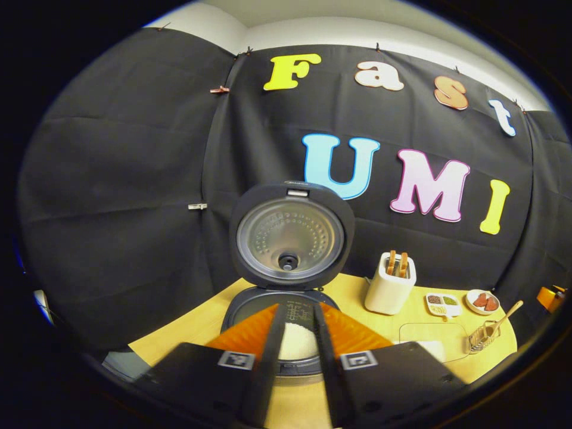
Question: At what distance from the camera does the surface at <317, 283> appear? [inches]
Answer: 14.9 inches

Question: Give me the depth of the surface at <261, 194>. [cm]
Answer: 28.9 centimetres

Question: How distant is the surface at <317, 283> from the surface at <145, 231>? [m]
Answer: 0.707 metres

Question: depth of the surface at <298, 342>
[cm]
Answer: 32.3 centimetres

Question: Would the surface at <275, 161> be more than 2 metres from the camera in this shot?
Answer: no

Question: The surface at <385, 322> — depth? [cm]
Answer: 42.9 centimetres

